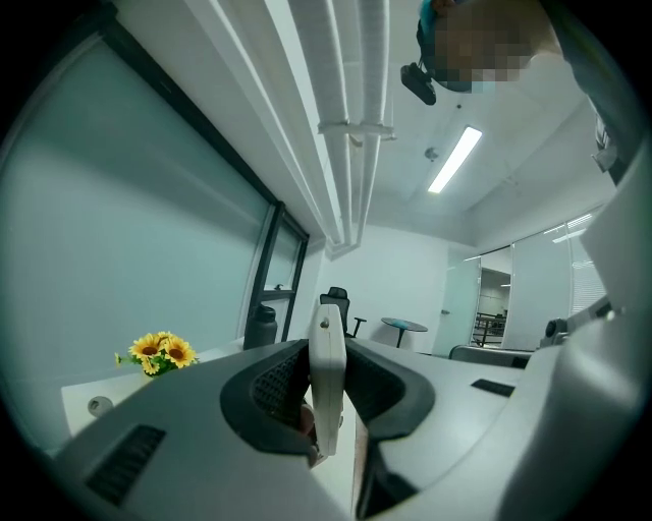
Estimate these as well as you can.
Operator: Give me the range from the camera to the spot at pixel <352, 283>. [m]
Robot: It's 2.959 m away.
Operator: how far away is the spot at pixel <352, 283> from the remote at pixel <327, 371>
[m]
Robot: It's about 2.958 m.
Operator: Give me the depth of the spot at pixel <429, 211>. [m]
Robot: 2.952 m, roughly.
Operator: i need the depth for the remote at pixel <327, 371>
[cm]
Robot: Approximately 7.8 cm.
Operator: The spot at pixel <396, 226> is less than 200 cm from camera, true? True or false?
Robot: false
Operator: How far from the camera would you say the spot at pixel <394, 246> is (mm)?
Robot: Looks like 2952 mm.
